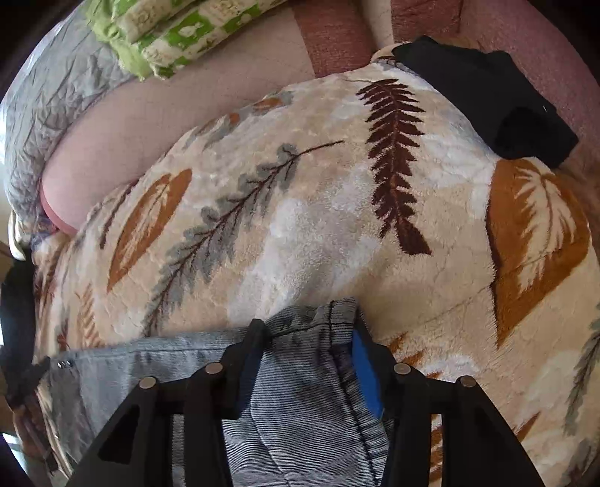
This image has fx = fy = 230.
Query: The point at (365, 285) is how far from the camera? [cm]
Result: Its depth is about 12.6 cm.
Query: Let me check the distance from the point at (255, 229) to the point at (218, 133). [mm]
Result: It comes to 171 mm.
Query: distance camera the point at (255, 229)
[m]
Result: Looks like 0.157 m.
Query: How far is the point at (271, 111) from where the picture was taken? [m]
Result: Around 0.222 m.
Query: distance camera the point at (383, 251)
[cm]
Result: The point at (383, 251) sits about 13.0 cm away.
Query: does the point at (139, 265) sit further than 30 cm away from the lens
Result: no
